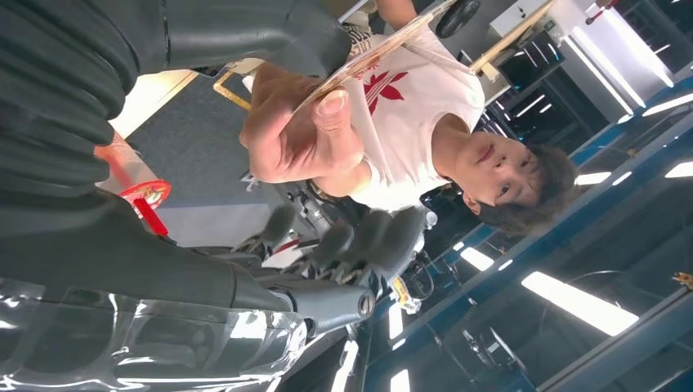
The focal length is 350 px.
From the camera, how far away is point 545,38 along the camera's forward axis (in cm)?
273.0

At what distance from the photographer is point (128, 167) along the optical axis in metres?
0.427
